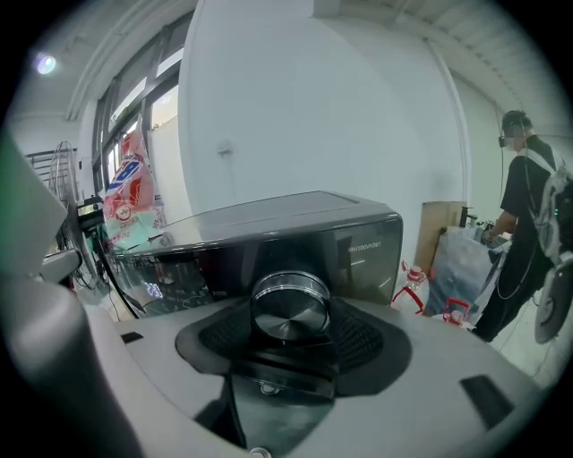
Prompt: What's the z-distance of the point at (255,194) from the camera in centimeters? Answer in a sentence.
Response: The distance between the lens and the point at (255,194) is 86.6 cm.

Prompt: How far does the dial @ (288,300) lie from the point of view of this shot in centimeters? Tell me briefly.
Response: The dial @ (288,300) lies at roughly 8.7 cm from the camera.

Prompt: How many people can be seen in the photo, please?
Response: One person

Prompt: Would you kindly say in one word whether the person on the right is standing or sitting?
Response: Standing

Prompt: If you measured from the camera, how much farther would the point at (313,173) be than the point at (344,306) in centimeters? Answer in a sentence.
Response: The additional distance from the camera to the point at (313,173), beyond the point at (344,306), is 72.0 cm.

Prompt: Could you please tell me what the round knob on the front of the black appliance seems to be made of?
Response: Shiny metal, or metal-look plastic

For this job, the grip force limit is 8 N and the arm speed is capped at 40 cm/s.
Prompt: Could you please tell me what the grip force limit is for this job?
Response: 8 N

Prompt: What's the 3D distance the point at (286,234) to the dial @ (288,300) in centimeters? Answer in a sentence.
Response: The 3D distance between the point at (286,234) and the dial @ (288,300) comes to 4.5 cm.

